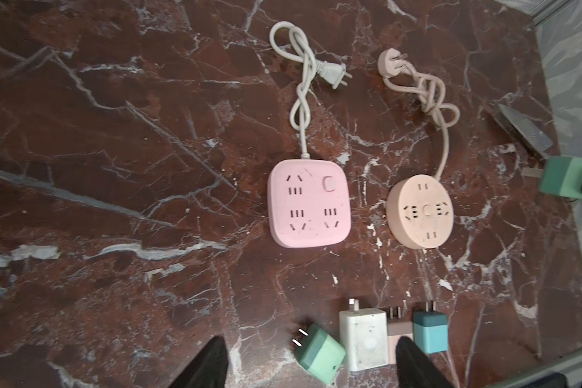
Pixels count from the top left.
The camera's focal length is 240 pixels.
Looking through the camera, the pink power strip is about 28.5 centimeters away.
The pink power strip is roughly 10.1 centimeters across.
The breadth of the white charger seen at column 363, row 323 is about 5.8 centimeters.
